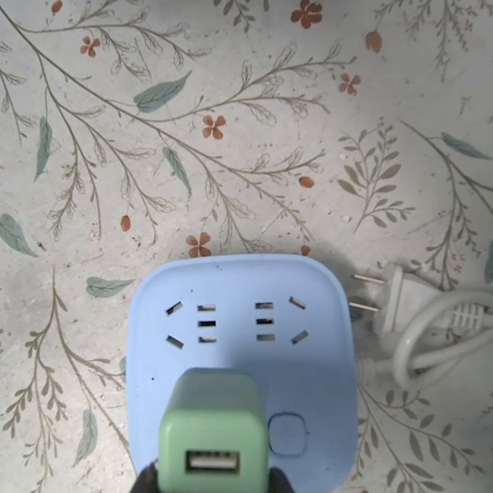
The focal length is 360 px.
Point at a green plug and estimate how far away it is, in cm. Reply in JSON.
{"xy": [207, 410], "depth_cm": 8.1}
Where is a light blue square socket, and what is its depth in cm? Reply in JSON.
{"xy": [241, 306], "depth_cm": 15.5}
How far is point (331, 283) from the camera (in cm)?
15.4
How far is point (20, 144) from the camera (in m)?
0.204
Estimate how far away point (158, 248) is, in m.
0.191
